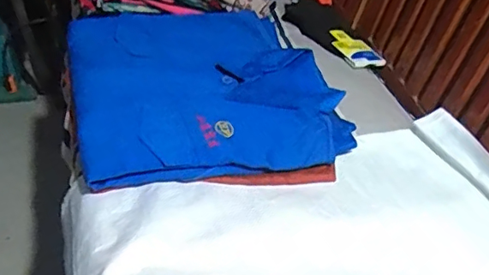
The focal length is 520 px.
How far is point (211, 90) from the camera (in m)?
0.71
